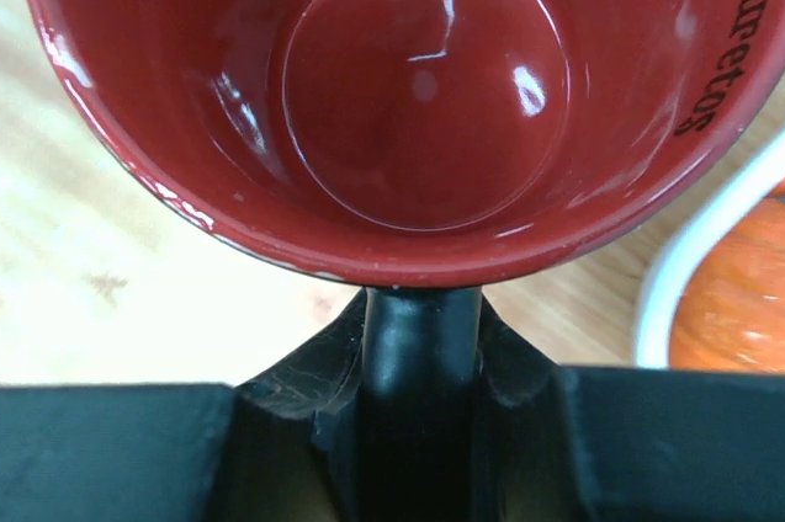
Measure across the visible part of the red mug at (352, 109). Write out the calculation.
Actual size: about 9.3 cm
Edge pixels: (79, 109), (758, 109)
Size in pixels = 758 - 79 = 679 px
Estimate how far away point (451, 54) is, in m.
0.14
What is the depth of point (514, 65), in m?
0.14
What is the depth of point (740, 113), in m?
0.07
